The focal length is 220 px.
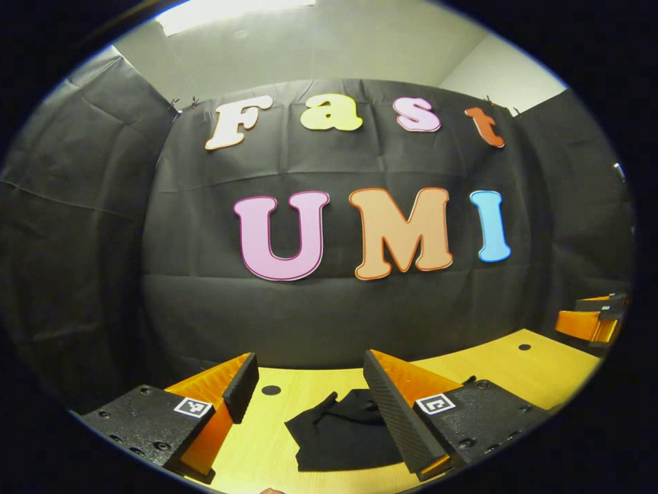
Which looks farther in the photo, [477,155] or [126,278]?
[477,155]

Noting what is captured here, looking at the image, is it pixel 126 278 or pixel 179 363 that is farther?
pixel 179 363

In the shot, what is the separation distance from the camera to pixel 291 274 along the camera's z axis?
62.8cm

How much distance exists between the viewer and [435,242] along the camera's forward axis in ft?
1.977

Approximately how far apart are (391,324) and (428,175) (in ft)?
1.784

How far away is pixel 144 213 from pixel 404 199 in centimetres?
95.1

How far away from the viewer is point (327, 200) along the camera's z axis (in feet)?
2.076

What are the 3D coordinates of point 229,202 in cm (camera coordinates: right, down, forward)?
(-33.0, -17.4, 66.1)

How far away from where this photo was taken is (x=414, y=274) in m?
0.605

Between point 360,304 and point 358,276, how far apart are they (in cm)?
9.5

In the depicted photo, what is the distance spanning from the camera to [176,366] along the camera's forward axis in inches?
22.24

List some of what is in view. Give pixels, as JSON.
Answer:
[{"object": "yellow wooden table", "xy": [529, 363]}, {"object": "black garment", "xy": [344, 432]}]

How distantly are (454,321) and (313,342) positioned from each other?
1.526 ft

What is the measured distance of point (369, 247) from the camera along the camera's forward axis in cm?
61.7

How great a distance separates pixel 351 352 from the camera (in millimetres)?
605

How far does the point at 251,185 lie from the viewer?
2.173 feet

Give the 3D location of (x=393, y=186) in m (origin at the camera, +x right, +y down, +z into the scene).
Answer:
(0.201, -0.212, 0.629)
